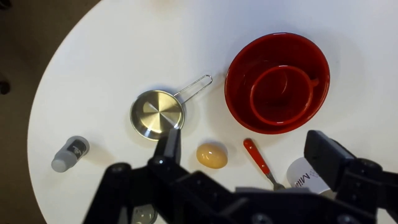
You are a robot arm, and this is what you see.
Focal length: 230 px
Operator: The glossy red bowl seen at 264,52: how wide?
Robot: 0.162 m
